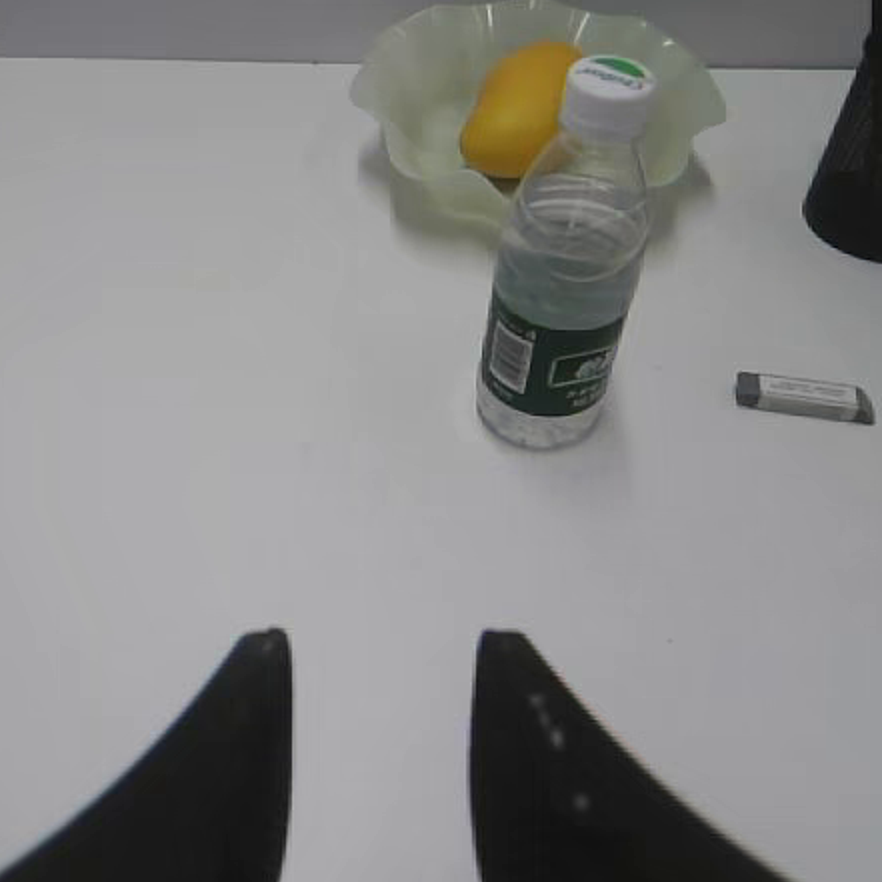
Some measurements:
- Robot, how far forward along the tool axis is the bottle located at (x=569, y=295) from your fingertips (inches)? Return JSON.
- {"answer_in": 11.2}
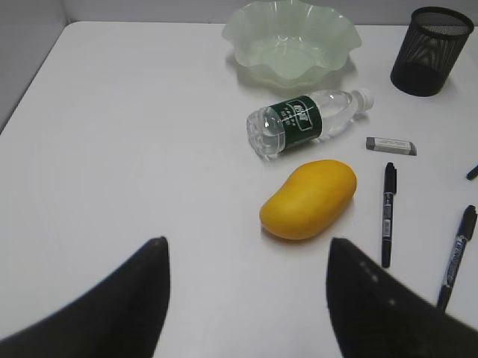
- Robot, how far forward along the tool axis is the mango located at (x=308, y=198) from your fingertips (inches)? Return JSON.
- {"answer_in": 9.1}
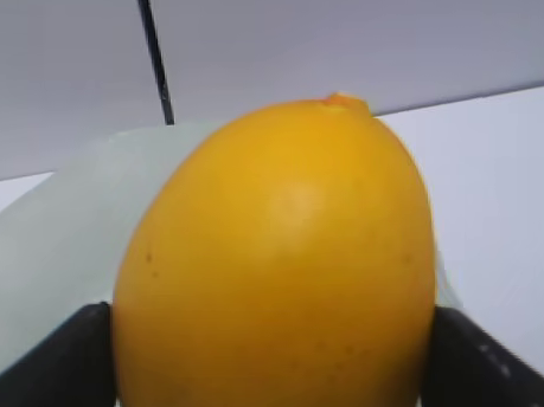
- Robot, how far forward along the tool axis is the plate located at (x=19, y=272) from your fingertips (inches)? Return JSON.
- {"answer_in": 4.8}
